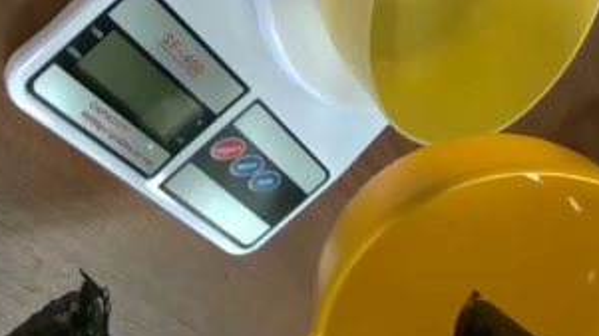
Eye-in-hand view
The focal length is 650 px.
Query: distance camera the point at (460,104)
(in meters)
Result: 0.265 m
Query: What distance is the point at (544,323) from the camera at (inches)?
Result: 9.5 in
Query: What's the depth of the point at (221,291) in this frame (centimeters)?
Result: 34.9 cm
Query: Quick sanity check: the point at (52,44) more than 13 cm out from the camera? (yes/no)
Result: yes
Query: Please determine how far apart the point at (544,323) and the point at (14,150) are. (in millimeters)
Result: 207 mm
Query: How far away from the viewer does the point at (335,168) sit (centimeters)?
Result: 31.5 cm
